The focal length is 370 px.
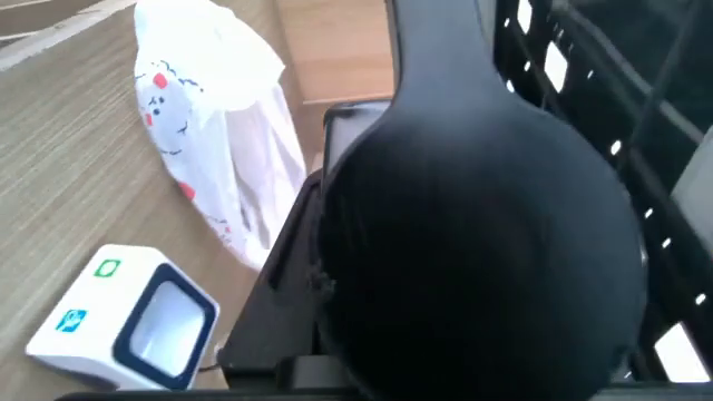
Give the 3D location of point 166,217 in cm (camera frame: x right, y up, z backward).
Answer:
(-20.9, -2.1, -40.2)

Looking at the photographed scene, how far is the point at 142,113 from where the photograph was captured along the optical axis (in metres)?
0.360

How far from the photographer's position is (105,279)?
271 millimetres

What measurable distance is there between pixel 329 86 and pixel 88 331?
2.216 feet

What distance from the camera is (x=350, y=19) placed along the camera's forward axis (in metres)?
0.732

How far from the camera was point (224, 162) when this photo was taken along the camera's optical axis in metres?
0.388

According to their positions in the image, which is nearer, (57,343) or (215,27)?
(57,343)

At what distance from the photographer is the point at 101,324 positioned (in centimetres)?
26.4

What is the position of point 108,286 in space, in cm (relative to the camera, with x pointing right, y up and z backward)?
(-18.8, -6.7, -27.5)

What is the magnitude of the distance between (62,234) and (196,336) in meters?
0.145

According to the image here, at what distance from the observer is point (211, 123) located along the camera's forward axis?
0.361 meters

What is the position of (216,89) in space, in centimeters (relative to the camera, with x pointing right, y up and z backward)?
(-13.3, 10.5, -34.8)

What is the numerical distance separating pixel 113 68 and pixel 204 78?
77mm

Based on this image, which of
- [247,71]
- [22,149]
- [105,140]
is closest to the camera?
[22,149]

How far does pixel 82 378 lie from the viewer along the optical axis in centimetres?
29.3

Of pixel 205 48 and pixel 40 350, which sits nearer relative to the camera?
pixel 40 350

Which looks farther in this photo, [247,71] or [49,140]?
[247,71]

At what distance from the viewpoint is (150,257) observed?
298 millimetres

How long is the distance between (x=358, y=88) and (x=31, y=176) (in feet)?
2.147

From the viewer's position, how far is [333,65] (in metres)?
0.791

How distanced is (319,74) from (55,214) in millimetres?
623

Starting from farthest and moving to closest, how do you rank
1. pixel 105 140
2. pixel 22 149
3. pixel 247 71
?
pixel 247 71, pixel 105 140, pixel 22 149

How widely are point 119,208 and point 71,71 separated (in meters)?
0.121
